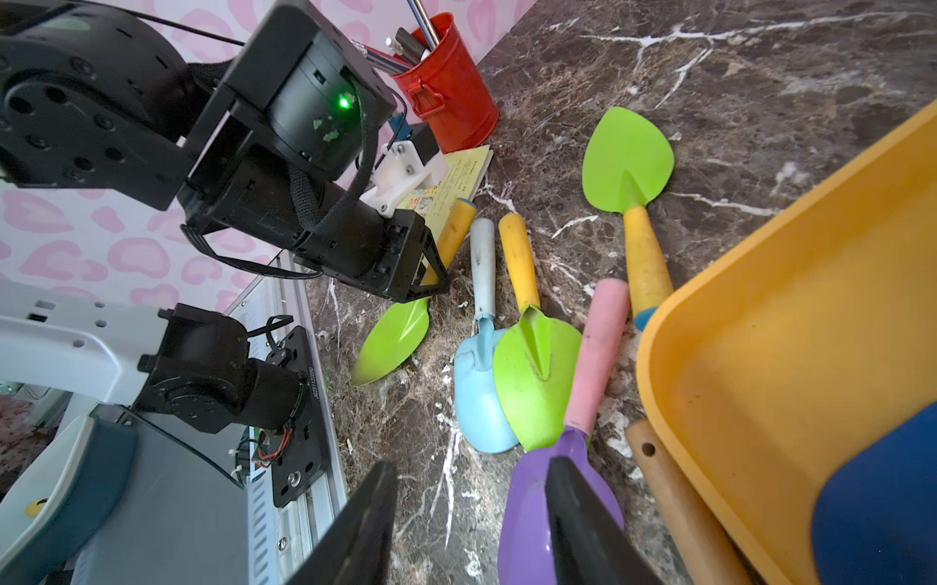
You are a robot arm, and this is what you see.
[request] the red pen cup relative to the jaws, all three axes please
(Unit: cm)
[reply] Roughly 2.6 cm to the left, 11.6 cm up and 36.7 cm forward.
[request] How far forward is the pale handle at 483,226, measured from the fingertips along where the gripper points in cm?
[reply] Roughly 25.3 cm.
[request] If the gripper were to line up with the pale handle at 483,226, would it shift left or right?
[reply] Right!
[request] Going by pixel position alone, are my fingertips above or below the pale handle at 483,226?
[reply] In the photo, the fingertips are below the pale handle at 483,226.
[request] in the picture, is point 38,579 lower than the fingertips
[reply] Yes.
